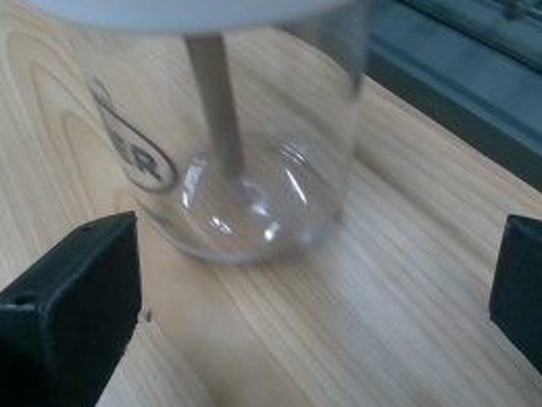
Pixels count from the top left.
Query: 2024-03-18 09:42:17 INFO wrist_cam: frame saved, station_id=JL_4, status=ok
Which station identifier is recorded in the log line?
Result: The recorded station identifier is JL_4.
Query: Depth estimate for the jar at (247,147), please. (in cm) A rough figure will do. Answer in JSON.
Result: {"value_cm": 11}
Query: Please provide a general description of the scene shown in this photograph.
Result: A clear, cylindrical container with a pale top and a central grey rod stands on a surface with a light wood grain. Two dark gripper fingers enter the view from the left and right edges. A dark bluish-grey structure is visible in the upper right corner.
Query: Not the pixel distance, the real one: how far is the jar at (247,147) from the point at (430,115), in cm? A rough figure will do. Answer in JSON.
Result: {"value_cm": 11}
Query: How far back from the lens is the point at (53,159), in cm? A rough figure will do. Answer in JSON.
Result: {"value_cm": 18}
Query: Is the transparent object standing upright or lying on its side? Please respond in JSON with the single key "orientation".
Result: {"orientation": "upright"}
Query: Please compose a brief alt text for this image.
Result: A clear container with a pale top and a grey central rod sits on a wood-grain surface between two dark gripper fingers.
